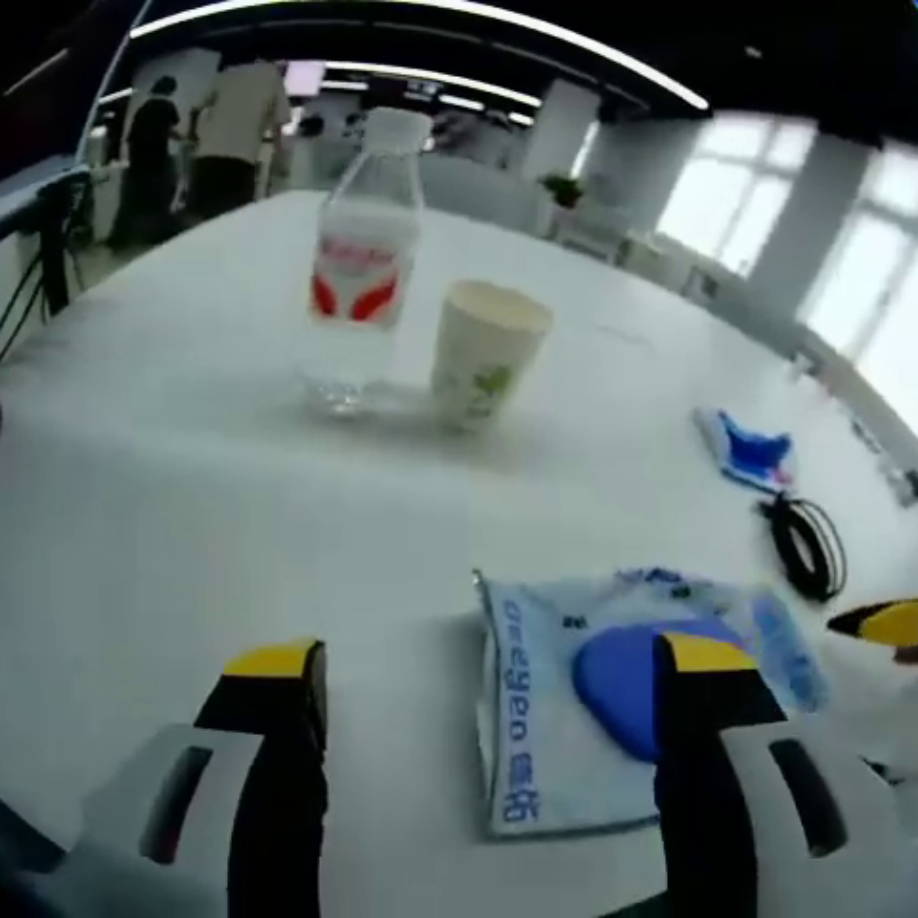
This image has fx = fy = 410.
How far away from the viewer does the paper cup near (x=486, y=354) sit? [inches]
about 8.6 in
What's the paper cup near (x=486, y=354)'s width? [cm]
about 5.3 cm
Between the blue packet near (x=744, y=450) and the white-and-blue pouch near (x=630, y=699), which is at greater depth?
the blue packet
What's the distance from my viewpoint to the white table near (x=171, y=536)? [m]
about 0.147 m
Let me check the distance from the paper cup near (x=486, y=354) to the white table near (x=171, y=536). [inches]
about 7.4 in
